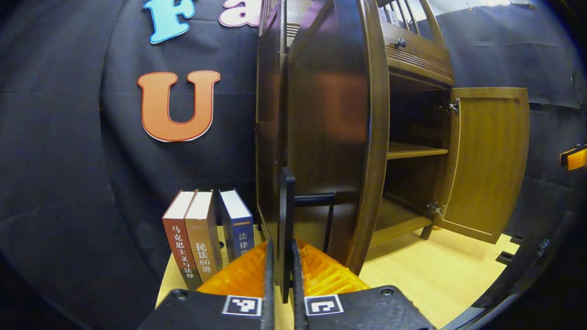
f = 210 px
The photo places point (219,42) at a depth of 640mm.
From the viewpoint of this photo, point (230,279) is 89mm away.
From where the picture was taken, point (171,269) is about 437mm away.
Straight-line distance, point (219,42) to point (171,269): 889mm.
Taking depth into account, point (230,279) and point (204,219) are 253mm apart.
